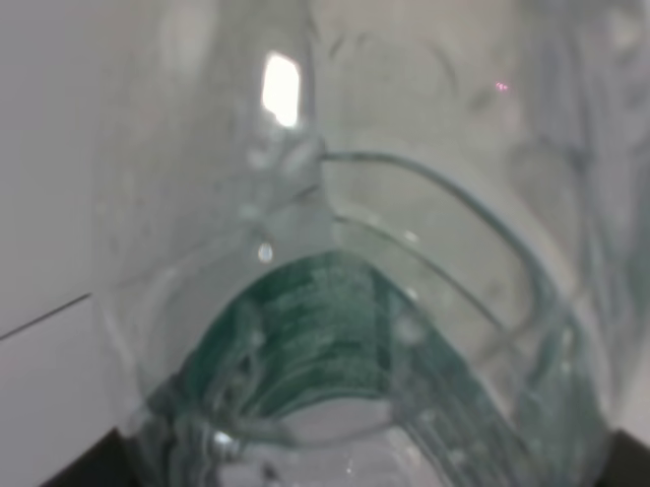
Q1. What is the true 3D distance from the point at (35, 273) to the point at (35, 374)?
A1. roughly 0.060 m

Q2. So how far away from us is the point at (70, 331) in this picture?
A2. The depth is 0.371 m.

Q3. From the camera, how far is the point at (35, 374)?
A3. I'd say 0.367 m.

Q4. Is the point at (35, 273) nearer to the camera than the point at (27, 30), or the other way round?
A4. Should be the point at (27, 30).

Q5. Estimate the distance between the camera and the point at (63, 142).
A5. Its depth is about 0.349 m.

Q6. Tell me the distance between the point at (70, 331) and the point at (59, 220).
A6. ~0.066 m

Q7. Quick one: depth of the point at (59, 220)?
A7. 0.362 m.

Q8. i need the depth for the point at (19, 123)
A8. Maybe 0.336 m.

